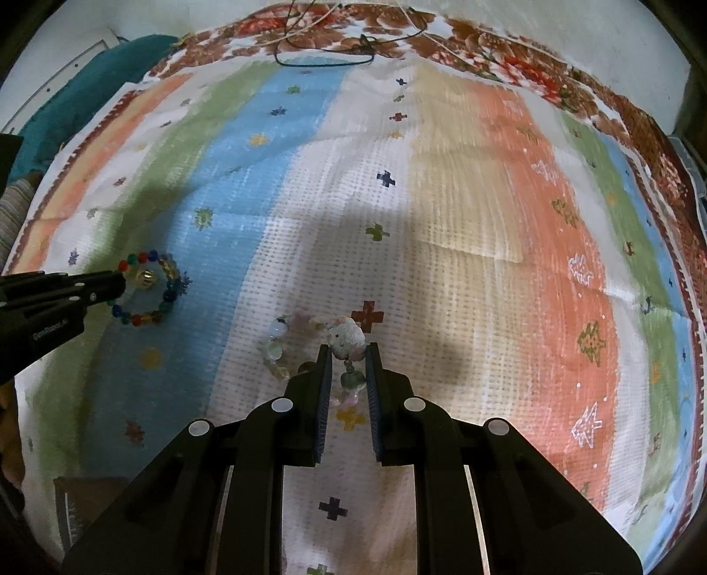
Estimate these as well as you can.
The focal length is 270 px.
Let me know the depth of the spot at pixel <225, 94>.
Estimated at 29.8 cm.
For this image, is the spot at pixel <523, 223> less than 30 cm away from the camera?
yes
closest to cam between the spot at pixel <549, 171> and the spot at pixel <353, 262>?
The spot at pixel <353, 262> is nearer.
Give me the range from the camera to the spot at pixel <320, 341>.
The spot at pixel <320, 341> sits about 15.7 cm away.
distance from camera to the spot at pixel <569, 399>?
Looks like 13.9 cm.
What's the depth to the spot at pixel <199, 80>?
Close to 34.1 cm.
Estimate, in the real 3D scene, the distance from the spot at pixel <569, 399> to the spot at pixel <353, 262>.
Approximately 19.0 cm.
